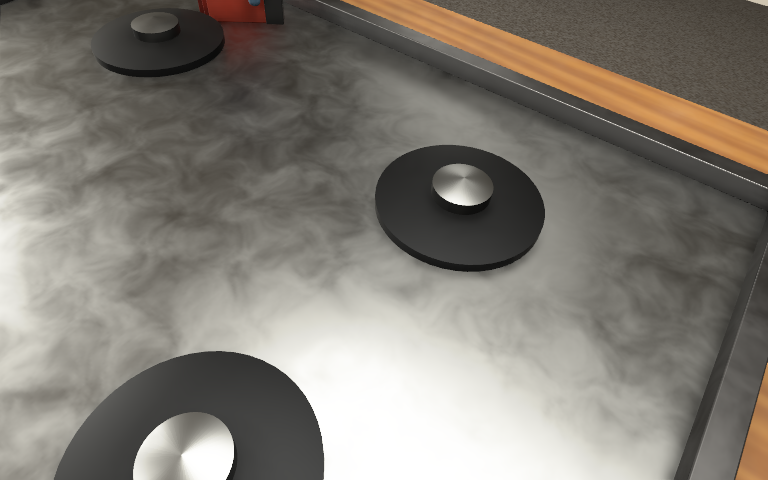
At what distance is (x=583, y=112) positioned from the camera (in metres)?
0.695

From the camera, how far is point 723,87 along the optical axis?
8.646 ft

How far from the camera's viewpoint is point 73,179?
599 mm

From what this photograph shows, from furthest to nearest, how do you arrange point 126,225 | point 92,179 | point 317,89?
point 317,89, point 92,179, point 126,225

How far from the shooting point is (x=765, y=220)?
0.609 m

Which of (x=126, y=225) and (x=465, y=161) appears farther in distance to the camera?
(x=465, y=161)

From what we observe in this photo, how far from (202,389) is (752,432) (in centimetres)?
51.8

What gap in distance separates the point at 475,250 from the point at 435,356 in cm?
12.9

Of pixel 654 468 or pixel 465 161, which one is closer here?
pixel 654 468

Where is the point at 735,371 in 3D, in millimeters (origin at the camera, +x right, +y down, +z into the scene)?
(309, 115, 442)

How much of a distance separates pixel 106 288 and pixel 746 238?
0.710m

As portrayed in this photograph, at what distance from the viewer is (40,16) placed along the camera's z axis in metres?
0.851

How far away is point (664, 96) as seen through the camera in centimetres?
87.8

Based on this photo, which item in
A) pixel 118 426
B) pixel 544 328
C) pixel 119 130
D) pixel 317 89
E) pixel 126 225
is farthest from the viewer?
pixel 317 89

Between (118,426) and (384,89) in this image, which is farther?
(384,89)

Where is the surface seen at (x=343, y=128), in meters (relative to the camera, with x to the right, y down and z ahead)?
(-0.056, -0.153, 0.691)

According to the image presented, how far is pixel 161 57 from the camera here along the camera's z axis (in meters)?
0.755

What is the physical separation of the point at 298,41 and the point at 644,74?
245.7 cm

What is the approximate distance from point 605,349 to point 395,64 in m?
0.540

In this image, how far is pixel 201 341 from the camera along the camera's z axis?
468 mm

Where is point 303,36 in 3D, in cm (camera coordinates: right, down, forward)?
(-13.6, -34.4, 85.1)

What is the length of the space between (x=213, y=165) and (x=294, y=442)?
0.371 m

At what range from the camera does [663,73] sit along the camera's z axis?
2.698 m
